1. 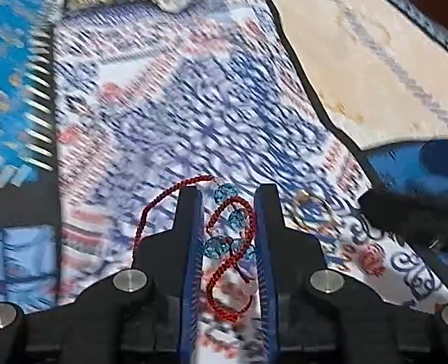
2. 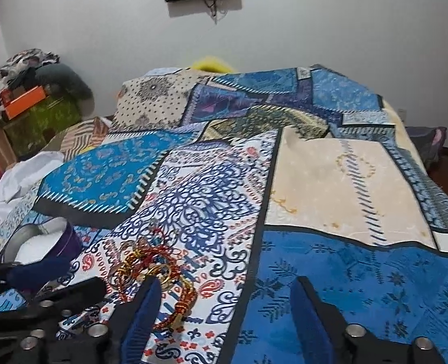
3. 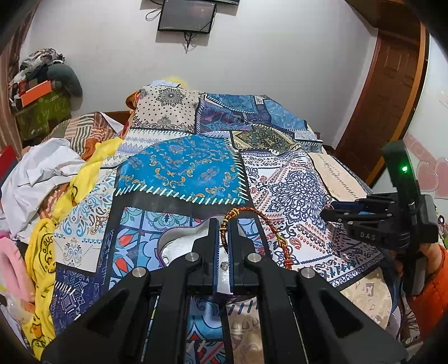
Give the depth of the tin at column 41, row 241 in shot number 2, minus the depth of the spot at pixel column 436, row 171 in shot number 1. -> 43 millimetres
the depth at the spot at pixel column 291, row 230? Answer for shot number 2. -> 182 millimetres
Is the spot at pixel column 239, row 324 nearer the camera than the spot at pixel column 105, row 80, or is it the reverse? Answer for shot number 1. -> the spot at pixel column 239, row 324
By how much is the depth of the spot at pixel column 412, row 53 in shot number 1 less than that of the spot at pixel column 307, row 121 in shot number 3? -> 1413 millimetres
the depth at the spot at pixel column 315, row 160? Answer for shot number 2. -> 297 millimetres
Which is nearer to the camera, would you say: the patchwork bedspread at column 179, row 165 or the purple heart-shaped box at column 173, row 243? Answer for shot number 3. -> the purple heart-shaped box
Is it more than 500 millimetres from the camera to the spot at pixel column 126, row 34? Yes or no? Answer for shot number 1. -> no
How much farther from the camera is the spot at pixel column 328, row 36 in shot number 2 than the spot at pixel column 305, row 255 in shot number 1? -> 1078 millimetres
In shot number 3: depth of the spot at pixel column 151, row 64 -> 1067 millimetres
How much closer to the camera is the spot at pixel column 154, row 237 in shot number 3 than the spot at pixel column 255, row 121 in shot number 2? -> 281 millimetres
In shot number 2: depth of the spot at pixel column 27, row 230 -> 240 millimetres
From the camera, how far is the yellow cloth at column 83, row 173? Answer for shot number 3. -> 298 millimetres
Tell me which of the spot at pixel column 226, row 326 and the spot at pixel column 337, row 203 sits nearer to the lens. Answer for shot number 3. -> the spot at pixel column 226, row 326
